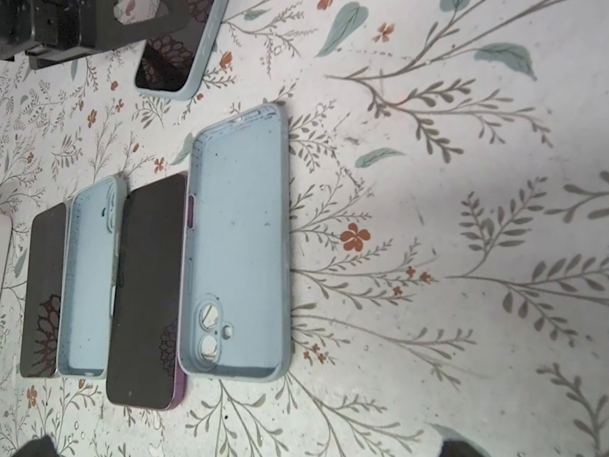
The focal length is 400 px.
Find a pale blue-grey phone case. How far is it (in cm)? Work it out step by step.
Location: (236, 239)
Edge pixels: (234, 117), (234, 378)
Size in the image = 378 - 117 = 261 px
Real size ≈ 15.5 cm
Distance = focal length · real size / size in the image = 400 · 15.5 / 261 = 23.8 cm
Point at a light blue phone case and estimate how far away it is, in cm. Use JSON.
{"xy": [184, 94], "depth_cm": 29.6}
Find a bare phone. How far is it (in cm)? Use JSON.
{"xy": [145, 374], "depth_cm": 26.1}
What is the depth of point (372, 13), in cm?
21.7
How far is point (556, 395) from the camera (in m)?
0.141
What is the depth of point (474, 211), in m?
0.168
